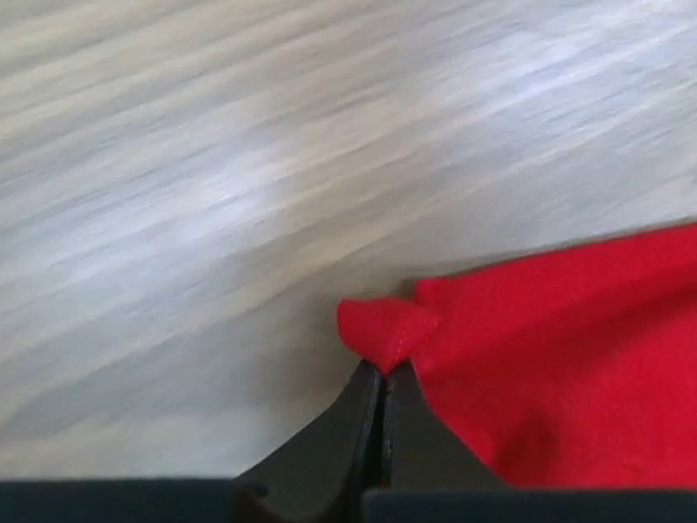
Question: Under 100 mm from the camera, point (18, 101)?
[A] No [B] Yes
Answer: [A]

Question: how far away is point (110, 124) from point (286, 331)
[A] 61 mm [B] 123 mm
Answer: [A]

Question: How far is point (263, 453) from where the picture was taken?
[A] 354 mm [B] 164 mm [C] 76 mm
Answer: [B]

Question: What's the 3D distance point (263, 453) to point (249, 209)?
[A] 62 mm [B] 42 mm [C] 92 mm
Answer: [A]

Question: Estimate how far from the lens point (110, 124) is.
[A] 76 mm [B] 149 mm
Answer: [B]

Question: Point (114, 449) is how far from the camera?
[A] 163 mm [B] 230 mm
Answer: [A]

